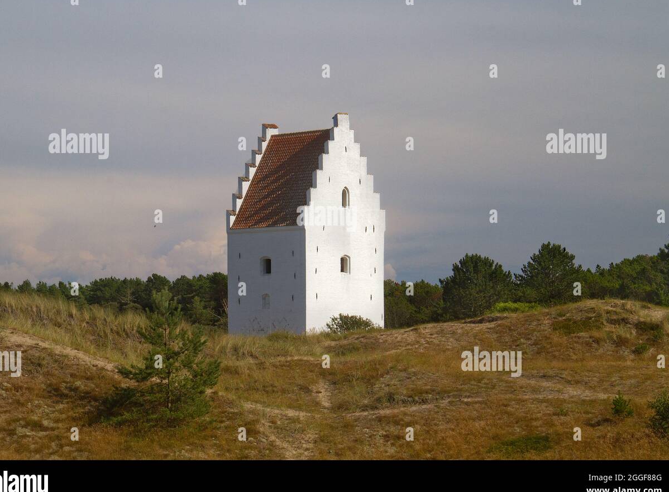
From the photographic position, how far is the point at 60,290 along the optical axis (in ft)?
191

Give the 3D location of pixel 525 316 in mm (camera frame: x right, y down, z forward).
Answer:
(8453, 3144, 33571)

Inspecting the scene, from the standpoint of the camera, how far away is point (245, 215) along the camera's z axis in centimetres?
4369

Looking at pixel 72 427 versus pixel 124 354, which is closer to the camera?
pixel 72 427

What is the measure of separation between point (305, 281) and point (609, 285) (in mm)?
22051

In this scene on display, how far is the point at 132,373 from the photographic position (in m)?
20.1

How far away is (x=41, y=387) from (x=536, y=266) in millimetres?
31587

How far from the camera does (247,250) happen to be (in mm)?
42983

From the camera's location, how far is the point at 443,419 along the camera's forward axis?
20598 mm

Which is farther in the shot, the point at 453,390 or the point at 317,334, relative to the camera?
the point at 317,334

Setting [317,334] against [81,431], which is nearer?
[81,431]

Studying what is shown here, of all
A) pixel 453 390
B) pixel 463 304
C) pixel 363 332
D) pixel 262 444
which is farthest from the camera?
pixel 463 304

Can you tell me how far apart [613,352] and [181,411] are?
17.0m

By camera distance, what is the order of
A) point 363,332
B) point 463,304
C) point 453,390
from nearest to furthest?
point 453,390 < point 363,332 < point 463,304

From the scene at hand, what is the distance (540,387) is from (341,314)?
20142 mm

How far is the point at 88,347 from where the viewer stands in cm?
2524

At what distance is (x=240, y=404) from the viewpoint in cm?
2234

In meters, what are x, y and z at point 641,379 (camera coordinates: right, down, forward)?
(9.64, 4.19, 23.84)

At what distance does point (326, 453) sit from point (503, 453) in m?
4.33

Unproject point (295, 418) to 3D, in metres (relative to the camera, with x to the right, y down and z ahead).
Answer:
(-1.14, 4.97, 21.81)

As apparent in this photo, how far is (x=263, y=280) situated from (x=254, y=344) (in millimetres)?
10239

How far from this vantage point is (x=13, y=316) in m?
27.7

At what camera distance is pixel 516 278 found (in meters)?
48.1
